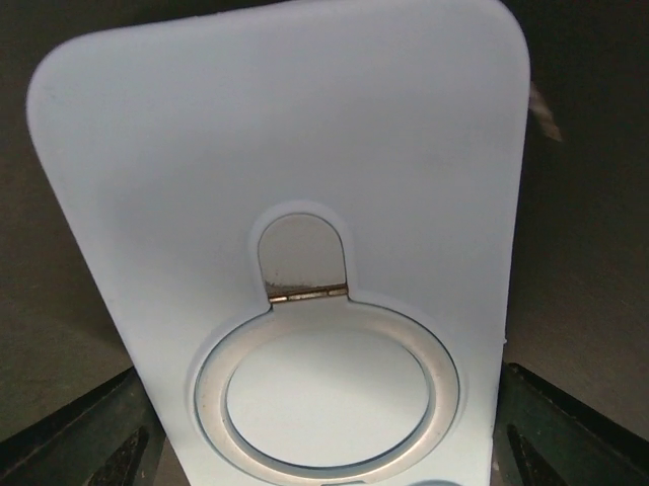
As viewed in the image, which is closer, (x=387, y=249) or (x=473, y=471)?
(x=387, y=249)

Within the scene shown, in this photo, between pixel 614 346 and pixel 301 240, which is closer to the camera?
pixel 301 240

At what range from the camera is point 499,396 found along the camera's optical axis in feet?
0.281

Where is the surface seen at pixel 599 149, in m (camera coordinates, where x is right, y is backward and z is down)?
(0.053, -0.076, -0.018)

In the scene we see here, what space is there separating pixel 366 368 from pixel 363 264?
22 millimetres

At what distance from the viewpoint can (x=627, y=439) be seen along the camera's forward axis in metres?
0.057

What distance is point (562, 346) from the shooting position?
99 mm

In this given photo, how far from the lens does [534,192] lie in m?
0.080

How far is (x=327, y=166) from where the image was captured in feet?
0.200

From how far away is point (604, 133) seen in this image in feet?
0.243

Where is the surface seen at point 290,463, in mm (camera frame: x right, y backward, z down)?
(-8, -85, 47)

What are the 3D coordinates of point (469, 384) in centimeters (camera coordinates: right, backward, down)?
(2.9, -8.0, 2.8)

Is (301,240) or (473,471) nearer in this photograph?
(301,240)

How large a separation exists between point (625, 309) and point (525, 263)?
30mm

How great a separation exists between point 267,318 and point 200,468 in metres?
0.043

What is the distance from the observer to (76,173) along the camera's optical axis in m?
0.061

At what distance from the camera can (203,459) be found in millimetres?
86

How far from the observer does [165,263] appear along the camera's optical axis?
6.7cm

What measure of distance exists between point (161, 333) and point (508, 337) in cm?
7.9

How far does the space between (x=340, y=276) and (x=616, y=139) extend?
2.31 inches
